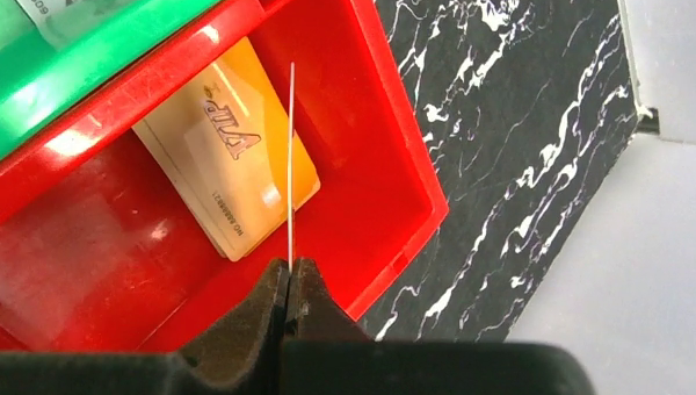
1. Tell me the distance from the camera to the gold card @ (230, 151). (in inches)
8 inches
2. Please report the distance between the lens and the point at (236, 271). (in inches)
9 inches
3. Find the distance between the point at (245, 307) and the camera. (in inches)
4 inches
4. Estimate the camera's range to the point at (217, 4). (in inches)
5 inches
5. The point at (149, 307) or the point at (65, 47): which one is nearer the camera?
The point at (65, 47)
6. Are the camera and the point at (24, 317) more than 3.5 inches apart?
Yes
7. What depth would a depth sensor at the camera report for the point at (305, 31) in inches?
7 inches
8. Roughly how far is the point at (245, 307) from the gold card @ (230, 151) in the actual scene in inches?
5 inches
